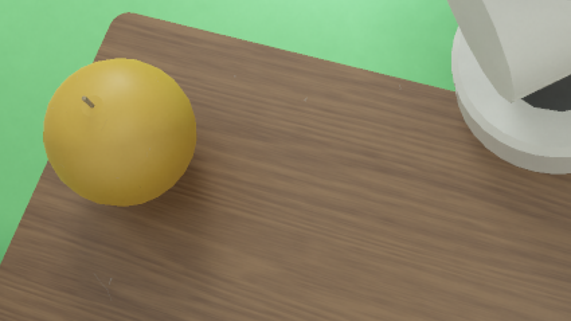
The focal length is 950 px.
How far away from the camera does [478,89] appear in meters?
0.509

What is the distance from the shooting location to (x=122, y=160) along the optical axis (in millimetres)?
511

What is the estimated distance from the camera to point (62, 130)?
1.696 ft

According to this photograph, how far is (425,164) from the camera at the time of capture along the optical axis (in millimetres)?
539
